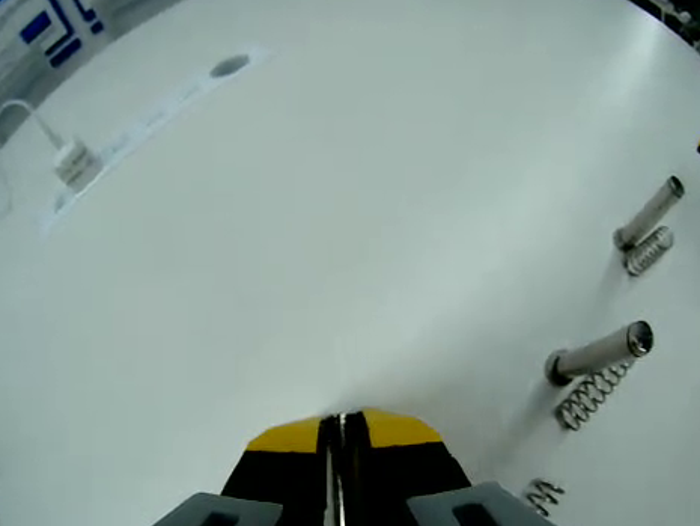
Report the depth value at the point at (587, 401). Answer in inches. ~4.1 inches
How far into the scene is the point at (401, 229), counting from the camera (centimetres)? ~15.4 centimetres
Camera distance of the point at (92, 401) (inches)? ~4.9 inches
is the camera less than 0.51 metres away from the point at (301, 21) Yep
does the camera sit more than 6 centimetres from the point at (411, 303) Yep
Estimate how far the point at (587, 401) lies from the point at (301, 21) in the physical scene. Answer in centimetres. ~41.4 centimetres
